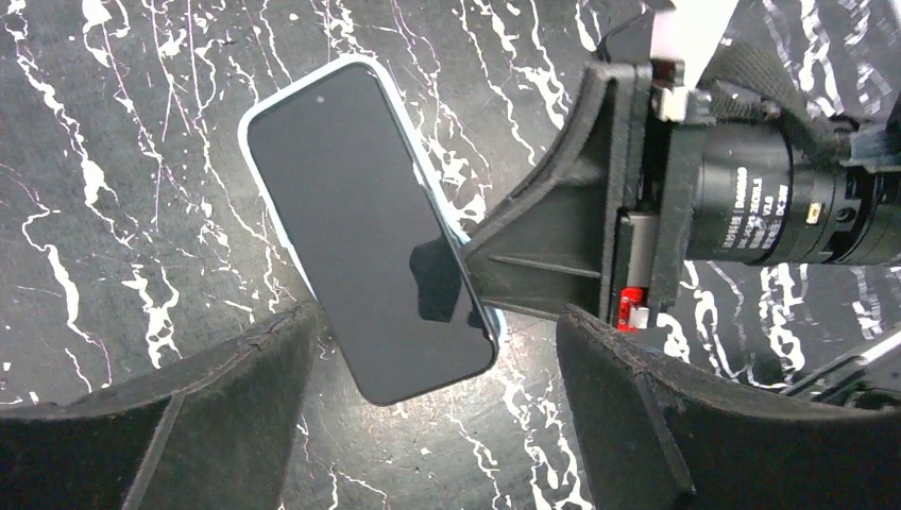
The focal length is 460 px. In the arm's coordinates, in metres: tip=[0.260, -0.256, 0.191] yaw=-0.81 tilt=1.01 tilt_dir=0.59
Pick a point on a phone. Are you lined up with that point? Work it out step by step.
Phone: at (342, 170)
Going straight down, the gripper lands at: (403, 312)
Error right in the picture ≈ -0.028 m
Error up in the picture ≈ 0.060 m
Picture right, in the arm's axes = (cos(yaw), sin(yaw)) = (cos(-0.81), sin(-0.81)) = (0.689, -0.724)
Picture up, in the arm's axes = (-sin(yaw), cos(yaw)) = (0.724, 0.689)
Move = error right · picture right + error up · picture up = -0.028 · (0.689, -0.724) + 0.060 · (0.724, 0.689) = (0.024, 0.062) m
New position = tip + move = (0.260, -0.256) + (0.024, 0.062) = (0.284, -0.194) m
Distance to move = √(0.024² + 0.062²) = 0.066 m
Lined up (within 0.02 m)? 0.066 ≥ 0.02, so no
